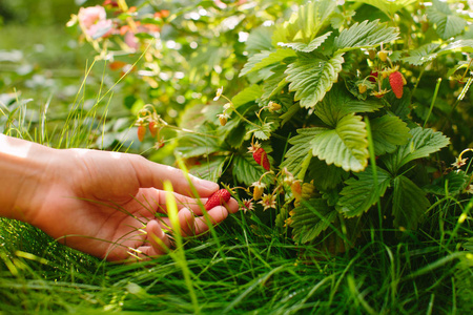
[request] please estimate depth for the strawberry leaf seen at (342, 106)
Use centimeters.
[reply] 36.0 cm.
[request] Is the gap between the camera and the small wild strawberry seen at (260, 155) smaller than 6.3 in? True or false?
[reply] False.
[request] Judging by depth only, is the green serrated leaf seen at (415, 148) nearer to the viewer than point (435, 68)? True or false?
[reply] True.
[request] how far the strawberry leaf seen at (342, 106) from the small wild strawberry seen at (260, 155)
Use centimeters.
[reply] 7.3 cm.
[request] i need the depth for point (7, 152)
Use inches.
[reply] 15.1 in.
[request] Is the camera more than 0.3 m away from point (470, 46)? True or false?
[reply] True.
